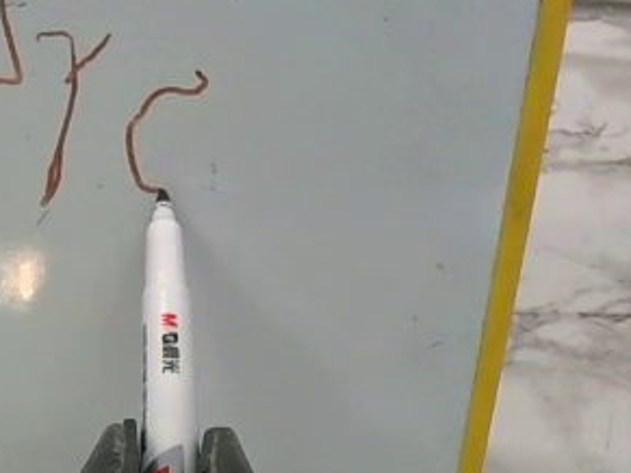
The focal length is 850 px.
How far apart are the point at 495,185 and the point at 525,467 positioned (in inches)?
7.96

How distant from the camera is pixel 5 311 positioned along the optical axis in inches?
8.21

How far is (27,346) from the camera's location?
0.696ft

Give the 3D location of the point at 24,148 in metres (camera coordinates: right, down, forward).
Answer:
(-0.067, -0.020, 0.193)

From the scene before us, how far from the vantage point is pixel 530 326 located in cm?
40.8

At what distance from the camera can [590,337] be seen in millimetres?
406

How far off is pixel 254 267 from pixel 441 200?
45mm

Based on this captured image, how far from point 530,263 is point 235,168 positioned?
0.885 feet

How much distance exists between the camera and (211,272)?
203mm

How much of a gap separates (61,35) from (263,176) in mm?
54

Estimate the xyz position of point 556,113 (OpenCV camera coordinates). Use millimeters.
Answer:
(134, -67, 507)

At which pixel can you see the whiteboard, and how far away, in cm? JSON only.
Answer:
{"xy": [341, 376], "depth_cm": 21.3}

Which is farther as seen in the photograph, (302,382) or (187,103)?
(302,382)

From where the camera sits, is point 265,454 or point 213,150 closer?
point 213,150

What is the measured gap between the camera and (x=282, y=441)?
222 millimetres

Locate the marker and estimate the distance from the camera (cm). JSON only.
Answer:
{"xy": [168, 333], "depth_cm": 15.4}

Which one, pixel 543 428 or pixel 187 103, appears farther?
pixel 543 428

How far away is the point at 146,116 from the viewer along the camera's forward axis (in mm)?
191

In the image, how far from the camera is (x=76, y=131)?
192mm
